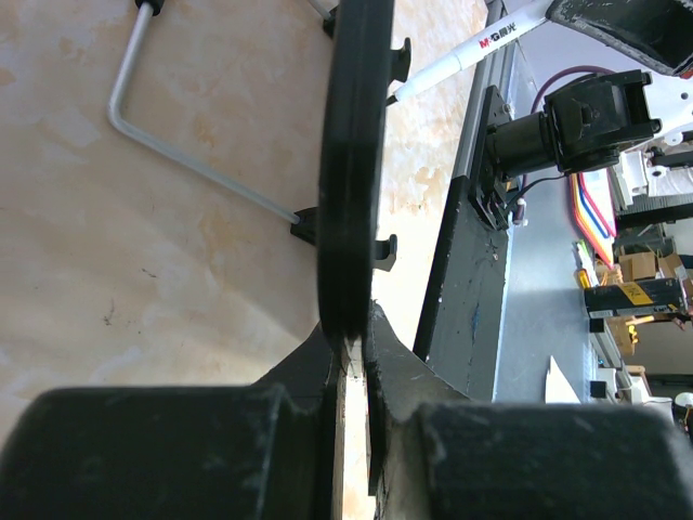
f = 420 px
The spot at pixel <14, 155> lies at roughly 139 millimeters from the camera.
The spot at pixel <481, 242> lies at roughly 434 millimeters from the camera.
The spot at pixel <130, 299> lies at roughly 162 millimeters from the camera.
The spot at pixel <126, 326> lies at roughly 159 millimeters from the camera.
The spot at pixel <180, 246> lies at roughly 181 millimeters from the camera.
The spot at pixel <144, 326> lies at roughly 165 millimeters from the camera.
